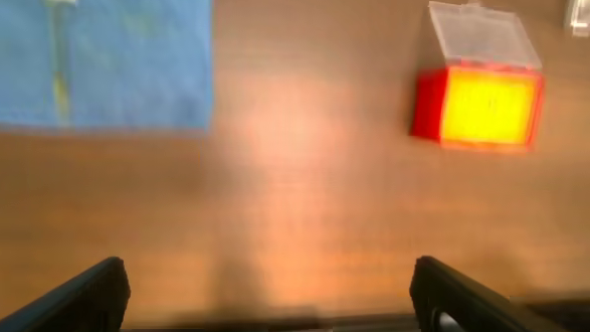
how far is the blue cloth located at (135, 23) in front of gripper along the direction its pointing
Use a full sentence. Moving straight along its axis, the tool tip reaches the level of the blue cloth located at (135, 23) after 29.7 cm.
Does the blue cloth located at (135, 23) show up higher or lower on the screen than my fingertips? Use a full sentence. In the camera image, the blue cloth located at (135, 23) appears higher than the fingertips.
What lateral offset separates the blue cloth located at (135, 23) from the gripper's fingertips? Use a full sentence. The left/right gap between the gripper fingers and the blue cloth located at (135, 23) measures 15.6 cm to the left.
